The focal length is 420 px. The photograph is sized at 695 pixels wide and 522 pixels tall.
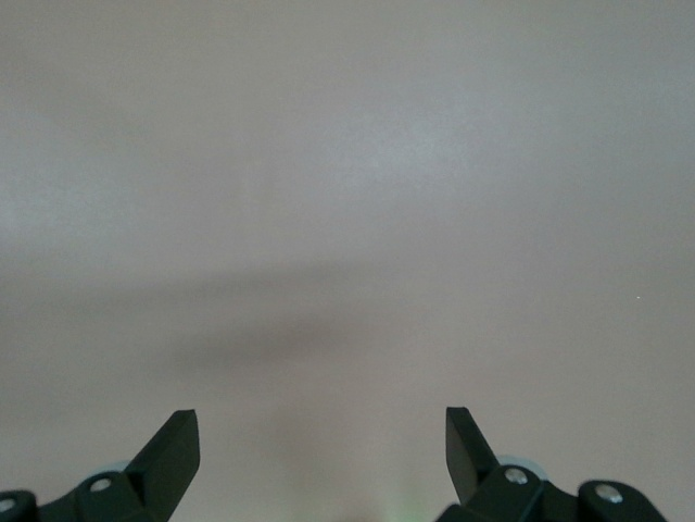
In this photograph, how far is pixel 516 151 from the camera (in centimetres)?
59.0

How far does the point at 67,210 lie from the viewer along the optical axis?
613 millimetres

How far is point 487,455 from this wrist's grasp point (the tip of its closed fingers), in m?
0.07

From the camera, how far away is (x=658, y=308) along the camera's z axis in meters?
0.62

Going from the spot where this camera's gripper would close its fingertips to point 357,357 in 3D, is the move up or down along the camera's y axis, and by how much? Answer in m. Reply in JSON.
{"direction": "down", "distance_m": 0.084}

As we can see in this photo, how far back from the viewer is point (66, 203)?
611 millimetres

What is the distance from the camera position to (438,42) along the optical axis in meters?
0.57

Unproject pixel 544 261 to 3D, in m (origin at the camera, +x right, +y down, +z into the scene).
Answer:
(0.284, -0.002, 0.613)

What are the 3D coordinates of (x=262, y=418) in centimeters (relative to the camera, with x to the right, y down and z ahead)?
(-13.8, 24.4, 65.8)

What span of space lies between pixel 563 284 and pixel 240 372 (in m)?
0.50

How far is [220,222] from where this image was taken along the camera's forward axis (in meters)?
0.61

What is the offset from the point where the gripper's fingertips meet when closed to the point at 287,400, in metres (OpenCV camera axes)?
(-0.087, 0.155, 0.490)

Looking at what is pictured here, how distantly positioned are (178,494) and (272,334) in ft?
1.68

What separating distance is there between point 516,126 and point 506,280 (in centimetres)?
21.8

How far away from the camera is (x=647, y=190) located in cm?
59.3

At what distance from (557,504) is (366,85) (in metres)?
0.57

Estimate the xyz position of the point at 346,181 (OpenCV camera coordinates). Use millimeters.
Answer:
(-5, -117, 606)

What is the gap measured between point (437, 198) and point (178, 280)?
400mm

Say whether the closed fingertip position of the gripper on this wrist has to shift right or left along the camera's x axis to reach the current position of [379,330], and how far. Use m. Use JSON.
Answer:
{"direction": "right", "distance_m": 0.055}

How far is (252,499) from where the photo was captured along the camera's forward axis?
2.233ft

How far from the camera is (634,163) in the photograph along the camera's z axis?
588 millimetres

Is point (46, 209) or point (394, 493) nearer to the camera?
point (46, 209)

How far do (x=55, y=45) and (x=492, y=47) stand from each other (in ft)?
1.97
